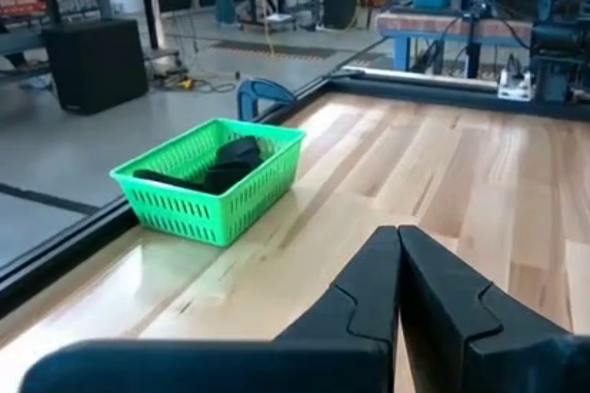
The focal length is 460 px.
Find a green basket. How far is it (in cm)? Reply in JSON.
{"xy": [202, 216], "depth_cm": 36.4}
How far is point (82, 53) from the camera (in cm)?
308.3
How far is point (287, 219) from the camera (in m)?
0.425
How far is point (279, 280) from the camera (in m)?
0.346
